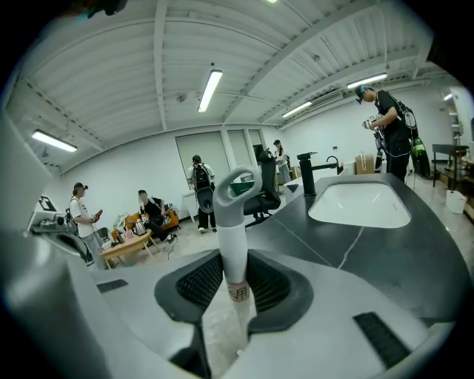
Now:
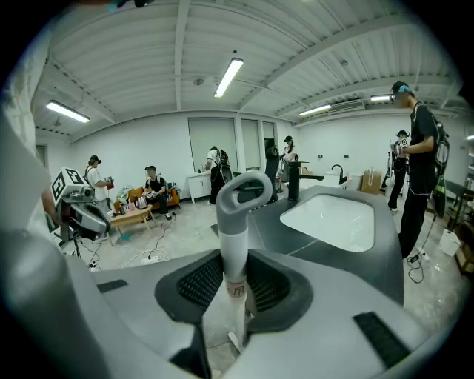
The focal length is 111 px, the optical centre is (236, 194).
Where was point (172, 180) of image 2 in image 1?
[168, 201]
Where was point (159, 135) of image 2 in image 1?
[149, 157]
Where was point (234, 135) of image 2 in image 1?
[223, 147]
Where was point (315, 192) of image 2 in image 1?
[325, 183]
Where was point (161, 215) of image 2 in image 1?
[162, 239]
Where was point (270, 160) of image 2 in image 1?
[266, 163]
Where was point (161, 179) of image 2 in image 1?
[157, 201]
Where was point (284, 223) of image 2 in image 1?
[317, 220]
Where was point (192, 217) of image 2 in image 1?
[195, 237]
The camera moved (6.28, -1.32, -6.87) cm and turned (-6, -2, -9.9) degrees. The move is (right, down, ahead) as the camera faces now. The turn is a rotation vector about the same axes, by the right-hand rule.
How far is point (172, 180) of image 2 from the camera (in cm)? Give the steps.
Same point in image 1: (168, 201)
Lens distortion: too large to triangulate
Depth ≈ 301.3 cm
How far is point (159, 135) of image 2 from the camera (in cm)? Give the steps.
Same point in image 1: (149, 157)
Lens distortion: too large to triangulate
Depth ≈ 259.2 cm
